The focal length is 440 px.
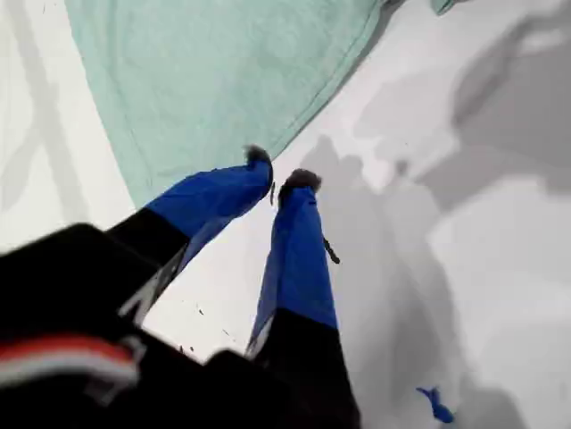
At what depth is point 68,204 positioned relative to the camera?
0.338 meters

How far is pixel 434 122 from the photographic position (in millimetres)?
176

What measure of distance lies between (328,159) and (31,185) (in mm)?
275

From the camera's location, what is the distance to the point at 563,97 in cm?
15.3

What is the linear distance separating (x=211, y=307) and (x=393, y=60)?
162 millimetres

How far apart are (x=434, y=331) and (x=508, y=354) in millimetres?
28

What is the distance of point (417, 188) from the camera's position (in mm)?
181

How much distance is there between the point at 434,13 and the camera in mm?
172

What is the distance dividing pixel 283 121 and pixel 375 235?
0.073 meters

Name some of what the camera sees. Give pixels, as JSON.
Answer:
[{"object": "tshirt", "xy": [224, 80]}]

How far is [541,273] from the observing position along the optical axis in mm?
164

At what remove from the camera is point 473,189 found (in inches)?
6.73

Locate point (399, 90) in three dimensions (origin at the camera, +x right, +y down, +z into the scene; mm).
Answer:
(48, -52, 182)

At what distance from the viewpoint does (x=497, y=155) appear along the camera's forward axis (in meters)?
0.165

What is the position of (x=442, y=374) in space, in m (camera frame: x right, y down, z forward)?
(0.067, 0.067, 0.185)
